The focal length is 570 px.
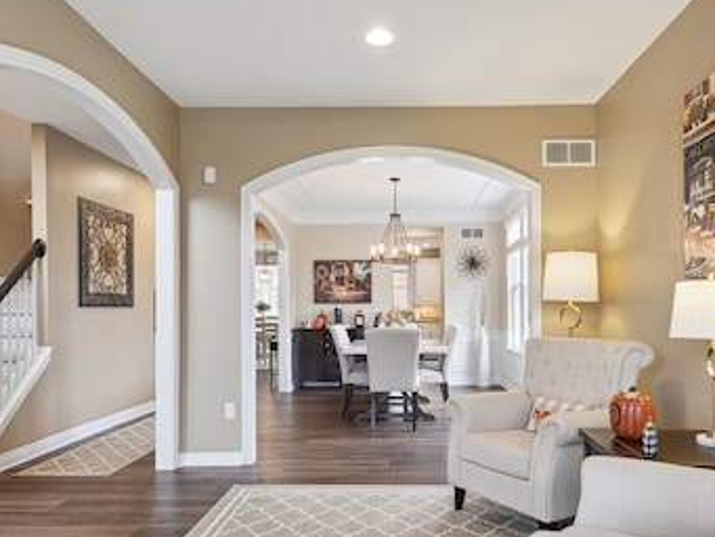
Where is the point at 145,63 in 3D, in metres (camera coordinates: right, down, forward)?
(-1.36, -1.32, 3.89)

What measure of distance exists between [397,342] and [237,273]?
1.72 metres

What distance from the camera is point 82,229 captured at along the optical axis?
18.2 ft

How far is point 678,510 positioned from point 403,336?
3.78m

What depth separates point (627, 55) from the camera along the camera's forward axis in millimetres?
3519

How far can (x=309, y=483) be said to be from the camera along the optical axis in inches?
154

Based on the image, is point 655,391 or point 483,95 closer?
point 655,391

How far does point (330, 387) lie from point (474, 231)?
320 cm

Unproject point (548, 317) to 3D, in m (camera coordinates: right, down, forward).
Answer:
(1.49, 0.39, 4.32)

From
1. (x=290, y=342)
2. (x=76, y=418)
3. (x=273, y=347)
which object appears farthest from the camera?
(x=273, y=347)

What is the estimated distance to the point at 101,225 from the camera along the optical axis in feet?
19.1

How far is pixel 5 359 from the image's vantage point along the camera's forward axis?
184 inches

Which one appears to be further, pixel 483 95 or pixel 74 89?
pixel 483 95

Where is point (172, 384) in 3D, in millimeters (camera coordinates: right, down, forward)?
(-1354, 877, 4353)

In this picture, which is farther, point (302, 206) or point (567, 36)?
point (302, 206)

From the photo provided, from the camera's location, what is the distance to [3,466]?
4472mm

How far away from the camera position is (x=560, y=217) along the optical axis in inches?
170

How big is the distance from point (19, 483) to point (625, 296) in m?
4.33

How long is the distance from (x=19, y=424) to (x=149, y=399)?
1.95 m

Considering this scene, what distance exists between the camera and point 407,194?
7720mm

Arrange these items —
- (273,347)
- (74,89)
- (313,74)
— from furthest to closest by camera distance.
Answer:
1. (273,347)
2. (313,74)
3. (74,89)

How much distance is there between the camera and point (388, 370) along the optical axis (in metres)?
5.52

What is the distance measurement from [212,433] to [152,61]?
267 centimetres
